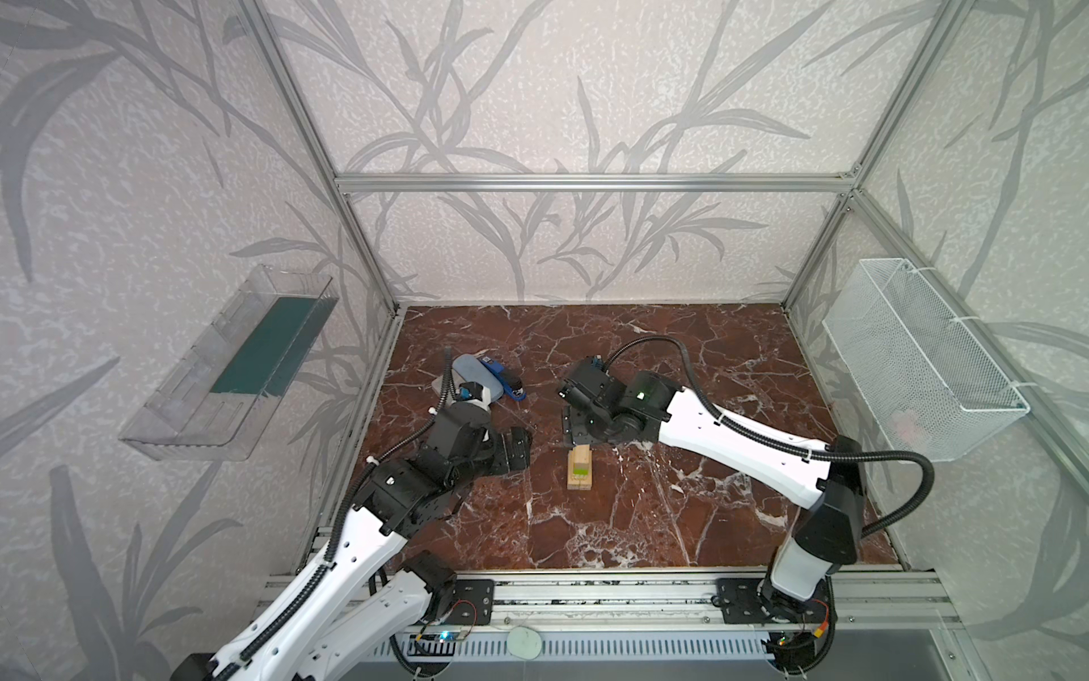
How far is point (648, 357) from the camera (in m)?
1.122
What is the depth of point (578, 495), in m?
0.881
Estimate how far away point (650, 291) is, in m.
1.261
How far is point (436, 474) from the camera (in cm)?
52.5
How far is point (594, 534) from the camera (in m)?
0.832
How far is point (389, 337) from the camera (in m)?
1.192
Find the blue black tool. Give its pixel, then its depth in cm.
(511, 384), 101.2 cm
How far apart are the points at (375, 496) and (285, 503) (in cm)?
50.7
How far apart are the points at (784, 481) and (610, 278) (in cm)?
84.8
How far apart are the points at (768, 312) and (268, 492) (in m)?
1.287
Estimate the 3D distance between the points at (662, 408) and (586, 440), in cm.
20.5
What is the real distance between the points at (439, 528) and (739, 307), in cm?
98.9
